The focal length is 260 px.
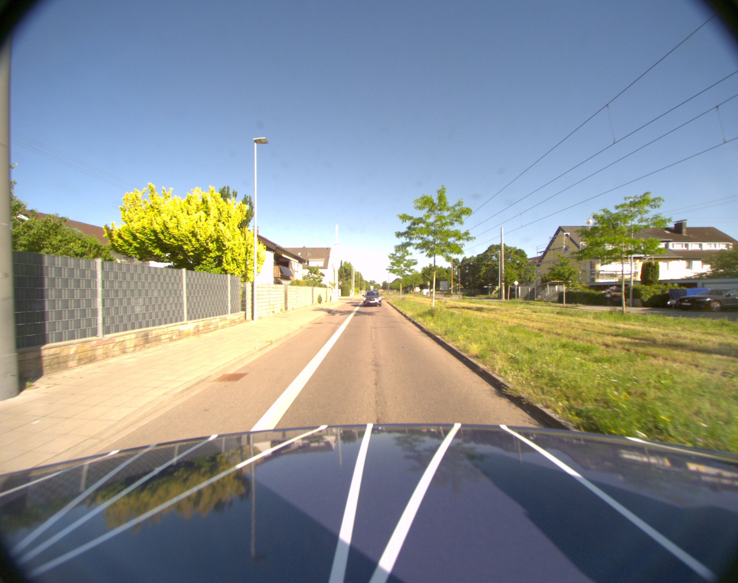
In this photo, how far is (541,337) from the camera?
8497 mm

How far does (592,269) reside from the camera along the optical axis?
1431 inches

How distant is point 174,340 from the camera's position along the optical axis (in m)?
7.51

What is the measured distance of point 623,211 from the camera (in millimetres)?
12375

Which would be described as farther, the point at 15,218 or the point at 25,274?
the point at 15,218

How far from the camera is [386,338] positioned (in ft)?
31.3

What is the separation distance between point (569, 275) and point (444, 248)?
20.9m

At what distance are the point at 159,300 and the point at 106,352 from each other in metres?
1.97

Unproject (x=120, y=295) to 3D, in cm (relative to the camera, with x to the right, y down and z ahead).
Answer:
(-582, 3, 603)

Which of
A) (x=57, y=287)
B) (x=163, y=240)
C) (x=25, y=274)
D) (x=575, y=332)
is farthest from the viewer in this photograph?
(x=163, y=240)

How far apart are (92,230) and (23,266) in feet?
136

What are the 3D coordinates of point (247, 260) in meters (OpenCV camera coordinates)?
(-6.52, -1.80, 13.77)

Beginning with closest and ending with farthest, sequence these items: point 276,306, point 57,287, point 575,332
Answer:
1. point 57,287
2. point 575,332
3. point 276,306

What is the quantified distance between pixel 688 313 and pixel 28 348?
32.3 meters

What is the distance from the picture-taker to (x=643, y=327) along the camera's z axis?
10.8 metres

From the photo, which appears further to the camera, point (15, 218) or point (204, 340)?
point (15, 218)

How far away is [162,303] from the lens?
285 inches

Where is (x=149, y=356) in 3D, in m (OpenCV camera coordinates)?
(-5.40, 1.52, 6.33)

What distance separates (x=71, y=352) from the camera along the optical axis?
4.88 meters

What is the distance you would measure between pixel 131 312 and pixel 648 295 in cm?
3363

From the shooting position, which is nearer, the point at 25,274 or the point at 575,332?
the point at 25,274

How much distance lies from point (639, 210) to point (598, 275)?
29.4 metres

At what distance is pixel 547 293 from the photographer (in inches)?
1563
